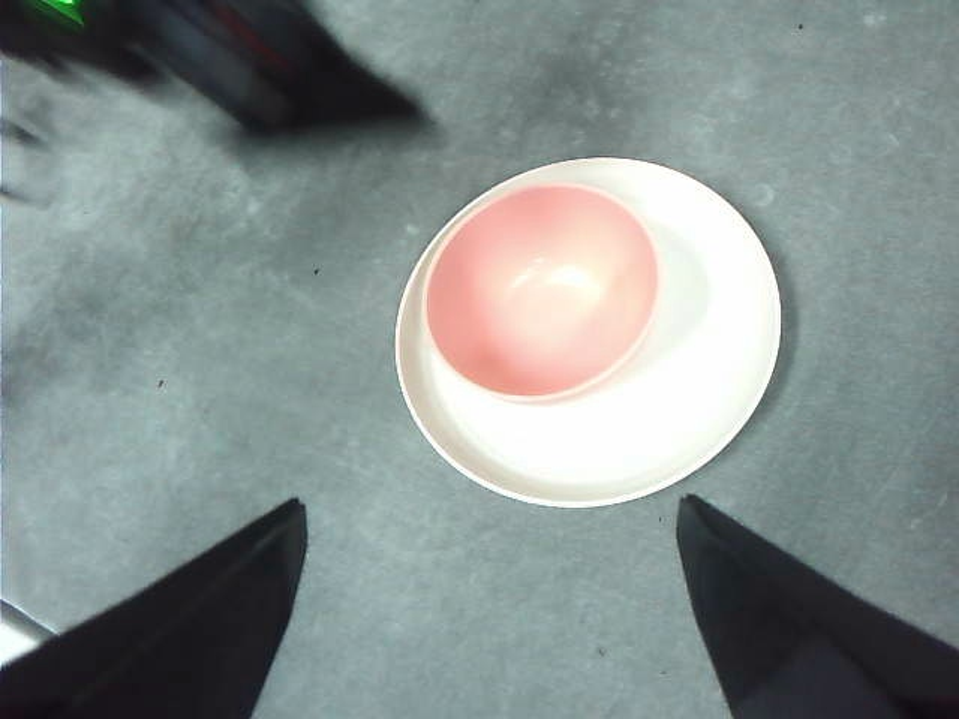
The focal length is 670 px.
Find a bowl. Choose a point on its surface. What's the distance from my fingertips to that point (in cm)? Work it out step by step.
Where the fingertips would meet: pixel (496, 519), depth ≈ 12.3 cm
Bowl: pixel (540, 292), depth ≈ 40.0 cm
Forward = object depth - fingertip depth = 40.0 - 12.3 = 27.7 cm
Right of the fingertips ≈ 2.8 cm
Down from the fingertips ≈ -6.8 cm
Straight-line distance = √(forward² + right² + down²) = √(27.7² + 2.8² + (-6.8)²) = 28.7 cm
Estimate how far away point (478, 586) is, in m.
0.339
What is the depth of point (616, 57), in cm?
45.5
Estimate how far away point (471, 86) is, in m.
0.477
